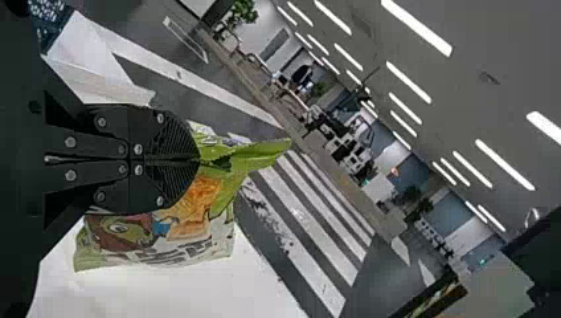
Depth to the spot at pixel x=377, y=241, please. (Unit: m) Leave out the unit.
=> 5.37
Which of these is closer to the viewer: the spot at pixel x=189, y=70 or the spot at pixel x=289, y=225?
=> spot at pixel x=289, y=225
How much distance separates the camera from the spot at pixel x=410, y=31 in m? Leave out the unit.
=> 4.21
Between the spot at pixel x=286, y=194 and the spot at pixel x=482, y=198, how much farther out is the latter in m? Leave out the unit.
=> 5.67
